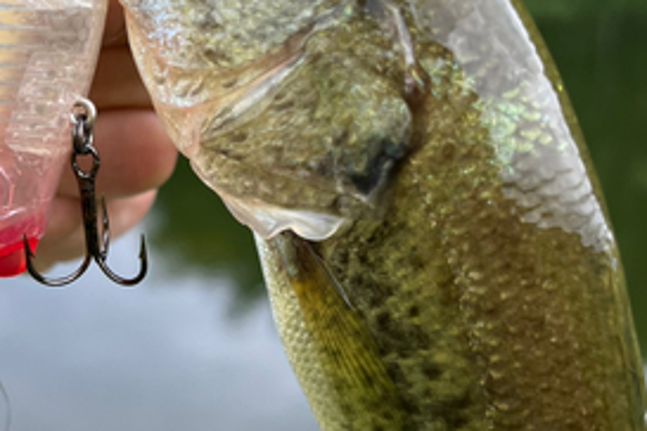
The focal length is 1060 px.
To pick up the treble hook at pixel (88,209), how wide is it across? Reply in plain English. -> The real-world width of the treble hook at pixel (88,209) is close to 0.6in.
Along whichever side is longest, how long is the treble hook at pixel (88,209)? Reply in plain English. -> The real-world length of the treble hook at pixel (88,209) comes to approximately 0.9in.
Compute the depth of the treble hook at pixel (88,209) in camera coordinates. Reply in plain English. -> From the viewpoint of this photo, the treble hook at pixel (88,209) is 5.2in away.
